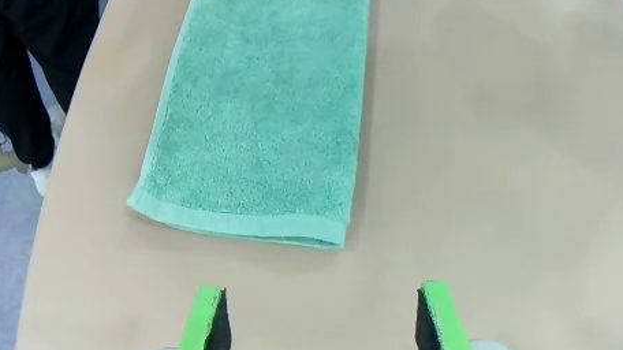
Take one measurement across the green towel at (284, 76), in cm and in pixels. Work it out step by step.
Real size ≈ 18.0 cm
Edge pixels: (171, 62), (362, 86)
Apparent size = √((362 - 171)² + (86 - 62)²) = 193 px
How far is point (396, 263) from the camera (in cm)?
37.3
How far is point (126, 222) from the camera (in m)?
0.389
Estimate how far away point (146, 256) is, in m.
0.377
